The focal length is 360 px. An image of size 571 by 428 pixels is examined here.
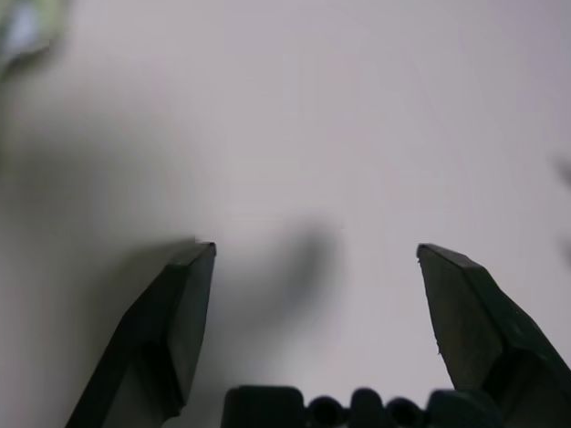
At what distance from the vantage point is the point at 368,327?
182mm

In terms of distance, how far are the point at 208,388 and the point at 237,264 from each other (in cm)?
4.8

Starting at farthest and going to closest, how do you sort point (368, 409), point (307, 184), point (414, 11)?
point (414, 11) → point (307, 184) → point (368, 409)

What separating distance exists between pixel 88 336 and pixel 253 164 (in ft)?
0.30

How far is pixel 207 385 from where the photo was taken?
13.5 centimetres

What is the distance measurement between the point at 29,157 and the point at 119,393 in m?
0.09

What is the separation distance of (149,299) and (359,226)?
0.420ft

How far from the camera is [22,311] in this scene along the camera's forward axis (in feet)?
0.36

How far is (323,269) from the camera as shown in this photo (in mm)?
173

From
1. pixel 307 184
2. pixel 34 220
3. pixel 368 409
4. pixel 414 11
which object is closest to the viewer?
pixel 368 409

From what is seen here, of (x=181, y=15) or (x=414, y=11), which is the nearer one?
(x=181, y=15)

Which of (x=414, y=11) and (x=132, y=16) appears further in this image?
(x=414, y=11)

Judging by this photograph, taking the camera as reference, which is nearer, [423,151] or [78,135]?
[78,135]

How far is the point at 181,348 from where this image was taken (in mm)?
82

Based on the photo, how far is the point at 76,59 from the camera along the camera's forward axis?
13.0 centimetres

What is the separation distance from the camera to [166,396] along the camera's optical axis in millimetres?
80

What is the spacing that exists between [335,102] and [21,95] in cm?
13.9

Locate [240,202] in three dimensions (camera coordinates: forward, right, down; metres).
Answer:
(0.153, -0.019, -0.005)

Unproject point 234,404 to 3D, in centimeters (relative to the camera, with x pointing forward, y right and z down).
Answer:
(6.2, -0.9, 3.3)

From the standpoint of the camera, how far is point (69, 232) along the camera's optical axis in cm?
12.0

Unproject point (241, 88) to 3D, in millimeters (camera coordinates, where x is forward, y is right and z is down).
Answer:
(163, -20, -57)

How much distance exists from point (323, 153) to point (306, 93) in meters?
0.03

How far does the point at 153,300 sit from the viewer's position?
81 mm
